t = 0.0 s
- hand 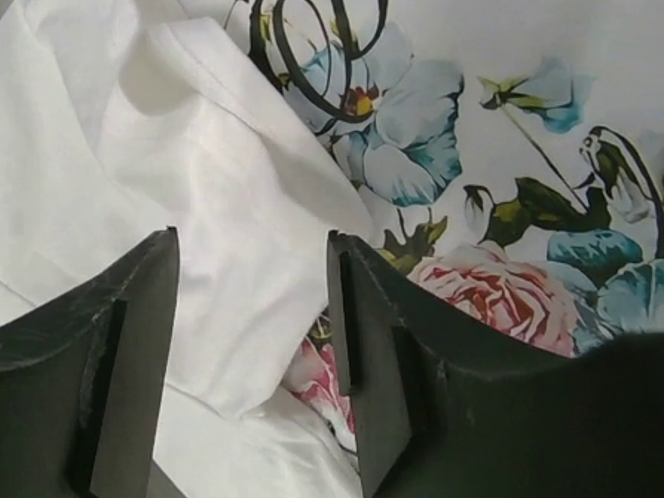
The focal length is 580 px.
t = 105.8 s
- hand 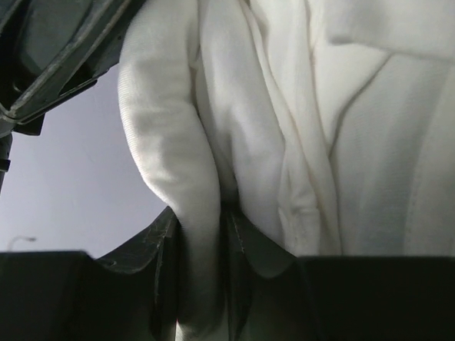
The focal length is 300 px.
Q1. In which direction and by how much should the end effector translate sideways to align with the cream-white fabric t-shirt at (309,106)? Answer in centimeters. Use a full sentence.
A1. The lateral offset of the cream-white fabric t-shirt at (309,106) from the gripper fingertips is 3.6 cm right.

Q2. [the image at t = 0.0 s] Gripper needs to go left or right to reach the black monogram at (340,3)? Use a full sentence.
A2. To center on the black monogram at (340,3), the arm must translate right.

